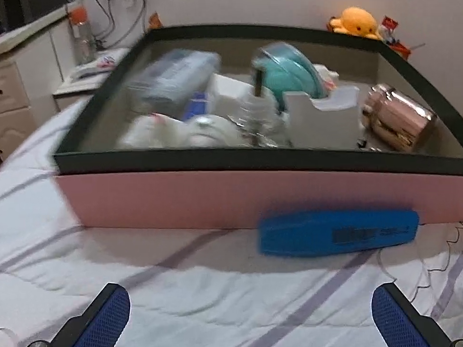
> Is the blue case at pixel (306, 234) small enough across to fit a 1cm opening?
No
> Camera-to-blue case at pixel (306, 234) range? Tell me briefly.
That's 16cm.
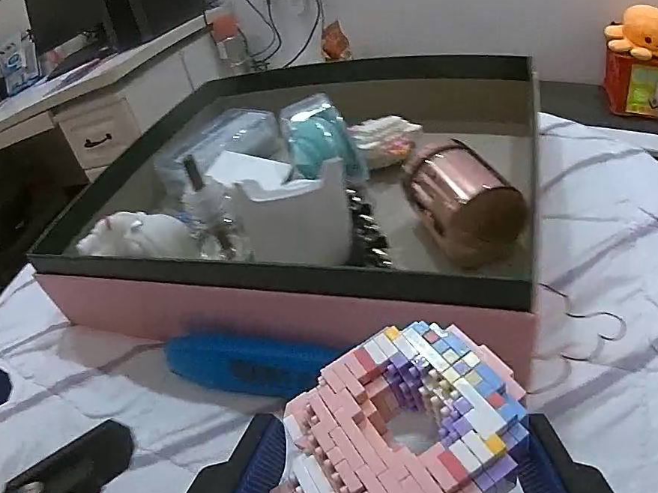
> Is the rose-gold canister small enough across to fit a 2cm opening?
No
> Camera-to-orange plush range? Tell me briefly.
That's 80cm.
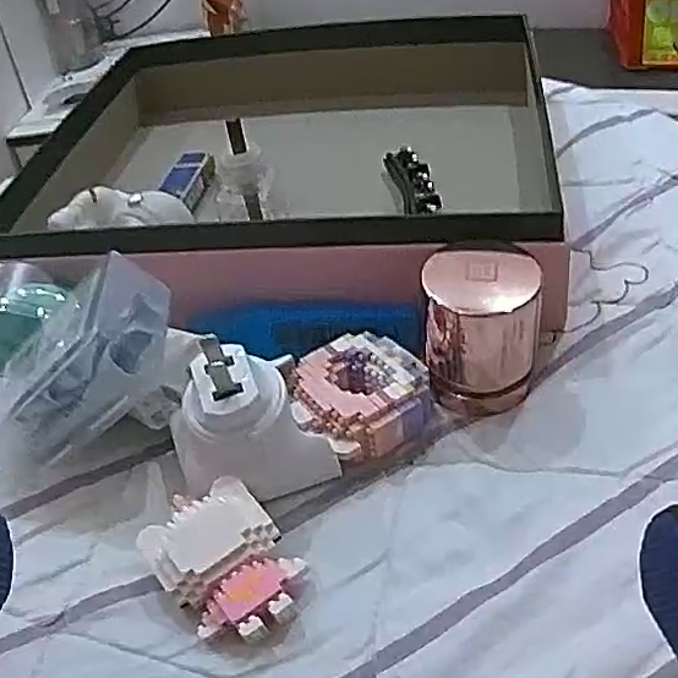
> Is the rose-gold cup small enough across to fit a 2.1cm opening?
No
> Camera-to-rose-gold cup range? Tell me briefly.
That's 27cm.
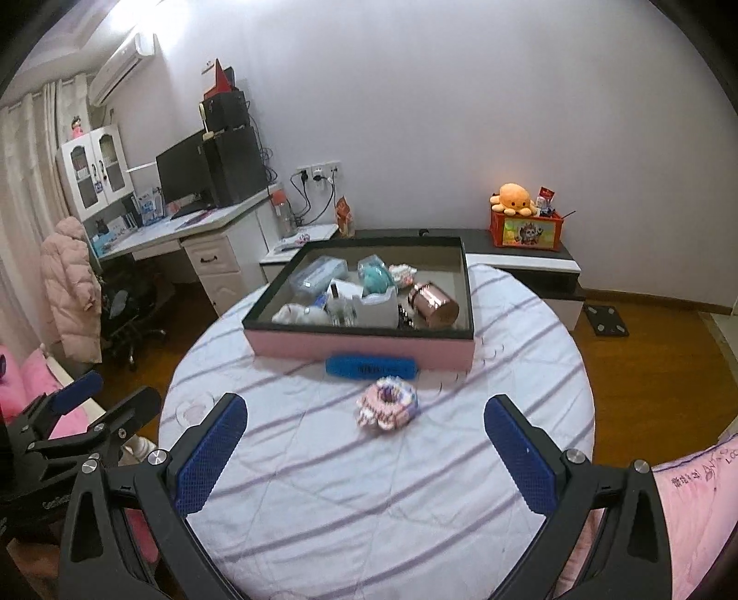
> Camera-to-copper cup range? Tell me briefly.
That's 34cm.
